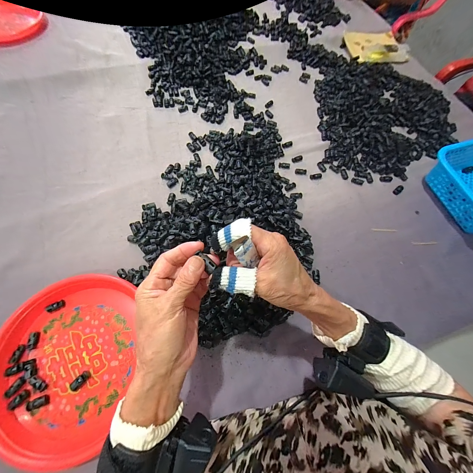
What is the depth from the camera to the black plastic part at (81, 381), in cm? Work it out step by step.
Edge pixels: (89, 371), (70, 390)
Real size parallel to the image plane ≈ 4.3 cm
Size in pixels = √((89 − 70)² + (390 − 371)²) = 27 px
Focal length ≈ 220 px
Depth = focal length × real size / size in pixels = 220 × 4.3 / 27 = 35.0 cm
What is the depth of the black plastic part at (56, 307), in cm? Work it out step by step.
Edge pixels: (45, 310), (65, 302)
Real size parallel to the image plane ≈ 3.9 cm
Size in pixels = √((65 − 45)² + (310 − 302)²) = 22 px
Depth = focal length × real size / size in pixels = 220 × 3.9 / 22 = 39.0 cm
